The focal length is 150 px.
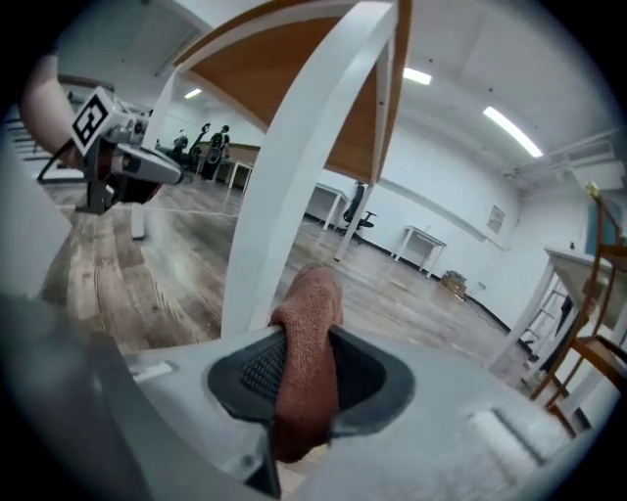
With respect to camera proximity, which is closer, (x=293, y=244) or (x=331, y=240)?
(x=293, y=244)

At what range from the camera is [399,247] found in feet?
9.889

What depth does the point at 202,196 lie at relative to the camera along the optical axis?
149.5cm

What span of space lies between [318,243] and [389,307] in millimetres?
983

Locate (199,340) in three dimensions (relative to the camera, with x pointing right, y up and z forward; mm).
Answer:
(-265, -202, 256)

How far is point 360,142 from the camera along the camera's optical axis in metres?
0.601

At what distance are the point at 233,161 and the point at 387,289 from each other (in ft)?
14.627

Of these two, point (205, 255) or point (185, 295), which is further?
point (205, 255)

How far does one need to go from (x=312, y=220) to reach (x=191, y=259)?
2.875 m

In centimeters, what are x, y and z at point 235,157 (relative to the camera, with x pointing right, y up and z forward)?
(-263.7, 314.8, 404.1)

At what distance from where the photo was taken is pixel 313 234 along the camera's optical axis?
1.890m

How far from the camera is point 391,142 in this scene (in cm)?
254.8

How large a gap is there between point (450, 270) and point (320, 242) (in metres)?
3.191

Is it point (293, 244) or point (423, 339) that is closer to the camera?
point (423, 339)

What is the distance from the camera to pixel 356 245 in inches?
99.05

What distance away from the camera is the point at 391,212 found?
294.6 centimetres

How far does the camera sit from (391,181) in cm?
275.6
